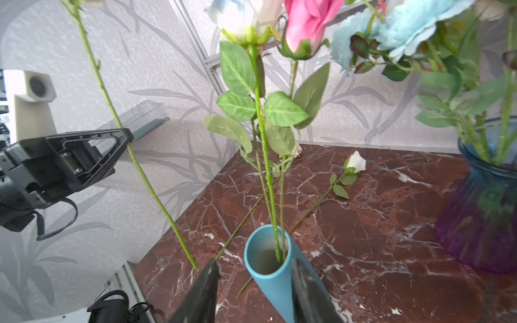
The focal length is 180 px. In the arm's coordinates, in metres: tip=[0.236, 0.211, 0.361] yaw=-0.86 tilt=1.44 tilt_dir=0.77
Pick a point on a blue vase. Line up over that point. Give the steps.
Blue vase: at (273, 283)
Going straight down, the gripper lands: below the image
Error right in the image: about -0.037 m
Error up in the image: about 0.058 m
Image right, in the arm's axes = (cos(yaw), sin(yaw)) = (cos(-0.86), sin(-0.86)) = (0.652, -0.758)
Image up, in the arm's axes = (-sin(yaw), cos(yaw)) = (0.758, 0.652)
Move = error right * image right + error up * image up = -0.037 * (0.652, -0.758) + 0.058 * (0.758, 0.652) = (0.020, 0.066) m
New position = tip + move = (0.236, 0.211) + (0.020, 0.066) = (0.256, 0.277) m
Length of the move = sqrt(0.020^2 + 0.066^2) = 0.069 m
Lined up to begin with (within 0.02 m)? 0.069 >= 0.02, so no
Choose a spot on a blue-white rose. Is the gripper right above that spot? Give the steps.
Blue-white rose: at (236, 15)
Going straight down, the gripper lands: below the image
Error right in the image: about 0.033 m
Error up in the image: about 0.149 m
Image right, in the arm's axes = (cos(yaw), sin(yaw)) = (cos(-0.86), sin(-0.86)) = (0.652, -0.758)
Image up, in the arm's axes = (-sin(yaw), cos(yaw)) = (0.758, 0.652)
Move = error right * image right + error up * image up = 0.033 * (0.652, -0.758) + 0.149 * (0.758, 0.652) = (0.134, 0.072) m
New position = tip + move = (0.236, 0.211) + (0.134, 0.072) = (0.370, 0.283) m
Length of the move = sqrt(0.134^2 + 0.072^2) = 0.152 m
Lined up (within 0.02 m)? 0.152 >= 0.02, so no
